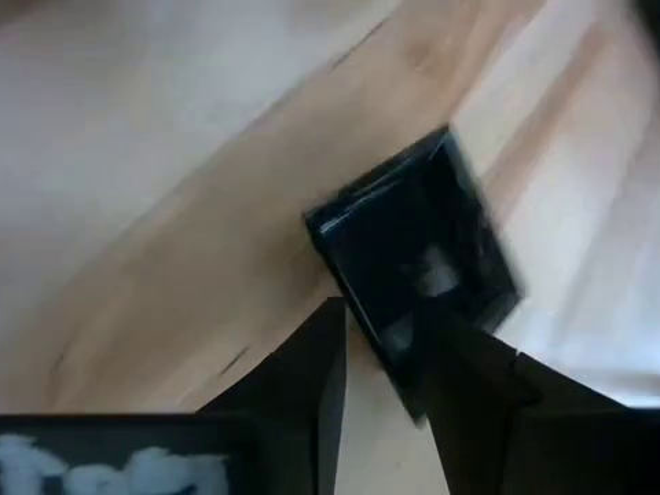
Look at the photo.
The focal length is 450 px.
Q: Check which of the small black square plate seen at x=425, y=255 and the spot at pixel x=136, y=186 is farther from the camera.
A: small black square plate seen at x=425, y=255
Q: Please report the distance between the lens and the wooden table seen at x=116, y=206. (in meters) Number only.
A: 0.096
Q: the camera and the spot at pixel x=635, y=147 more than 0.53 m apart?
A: Nope
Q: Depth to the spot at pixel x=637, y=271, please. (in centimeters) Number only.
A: 22.2
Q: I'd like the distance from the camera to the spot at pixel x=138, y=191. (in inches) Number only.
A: 3.9
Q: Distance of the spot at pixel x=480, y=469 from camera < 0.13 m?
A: Yep
